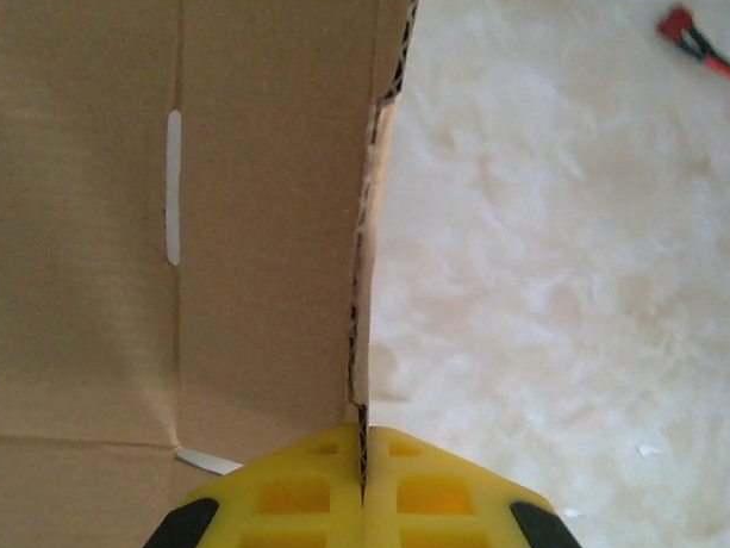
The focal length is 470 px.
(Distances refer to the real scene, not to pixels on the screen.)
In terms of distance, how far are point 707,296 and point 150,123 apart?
0.282 meters

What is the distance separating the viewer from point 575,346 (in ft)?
0.734

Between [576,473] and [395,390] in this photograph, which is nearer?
[395,390]

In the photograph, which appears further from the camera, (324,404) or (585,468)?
(585,468)

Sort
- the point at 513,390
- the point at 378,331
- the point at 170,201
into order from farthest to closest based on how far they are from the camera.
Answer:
the point at 513,390 → the point at 378,331 → the point at 170,201

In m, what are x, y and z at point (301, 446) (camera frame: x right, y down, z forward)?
(-0.011, 0.030, 0.080)

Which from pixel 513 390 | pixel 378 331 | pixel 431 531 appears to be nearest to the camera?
pixel 431 531

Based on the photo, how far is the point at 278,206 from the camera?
0.175 meters

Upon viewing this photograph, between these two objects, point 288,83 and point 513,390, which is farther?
point 513,390

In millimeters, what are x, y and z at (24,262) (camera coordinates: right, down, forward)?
(-115, -4, 156)

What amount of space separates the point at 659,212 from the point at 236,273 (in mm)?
213

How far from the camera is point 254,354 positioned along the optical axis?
0.577ft

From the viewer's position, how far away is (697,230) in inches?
9.84

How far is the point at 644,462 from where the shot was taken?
236mm

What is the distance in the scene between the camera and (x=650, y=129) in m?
0.241

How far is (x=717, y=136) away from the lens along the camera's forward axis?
25.5cm

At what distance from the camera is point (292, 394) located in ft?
0.590

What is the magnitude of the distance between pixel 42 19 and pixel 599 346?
10.35 inches

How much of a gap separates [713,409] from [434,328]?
17.4 cm

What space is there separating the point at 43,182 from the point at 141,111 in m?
0.041

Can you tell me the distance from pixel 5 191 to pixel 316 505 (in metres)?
0.153

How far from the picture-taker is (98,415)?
16.3 cm

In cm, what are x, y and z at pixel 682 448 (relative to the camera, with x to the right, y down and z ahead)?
(16.7, 9.2, 24.4)
